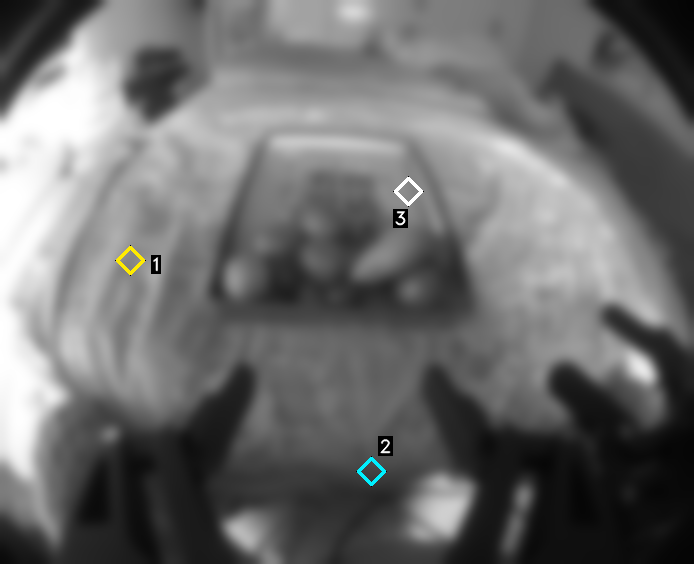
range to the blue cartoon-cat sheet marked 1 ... 229 millimeters.
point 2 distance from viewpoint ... 188 millimeters.
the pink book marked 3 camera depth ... 333 millimeters.
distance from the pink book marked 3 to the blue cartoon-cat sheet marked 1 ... 357 millimeters.
